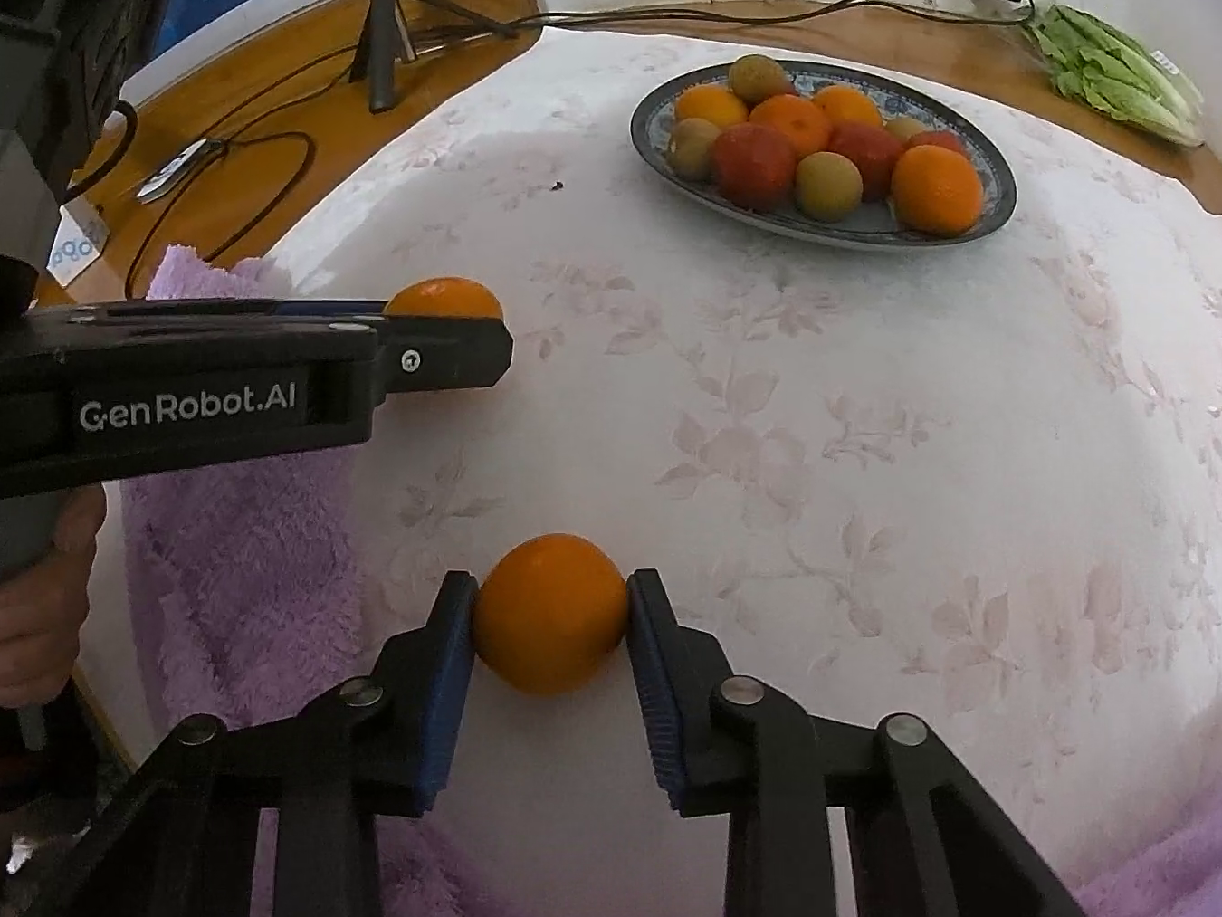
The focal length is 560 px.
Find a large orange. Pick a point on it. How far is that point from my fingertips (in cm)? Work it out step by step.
Where the fingertips would meet: pixel (560, 598), depth ≈ 12.9 cm
Large orange: pixel (551, 609), depth ≈ 10.2 cm
Forward = object depth - fingertip depth = 10.2 - 12.9 = -2.7 cm
Right of the fingertips ≈ -0.2 cm
Down from the fingertips ≈ -0.6 cm
Total distance = √(forward² + right² + down²) = √((-2.7)² + (-0.2)² + (-0.6)²) = 2.8 cm
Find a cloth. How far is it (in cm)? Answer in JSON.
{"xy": [244, 601], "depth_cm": 12.6}
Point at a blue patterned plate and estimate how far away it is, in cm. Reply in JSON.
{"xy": [858, 234], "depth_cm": 16.7}
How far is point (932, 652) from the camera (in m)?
0.104
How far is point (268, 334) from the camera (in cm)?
6.8
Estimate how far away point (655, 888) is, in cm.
9.2
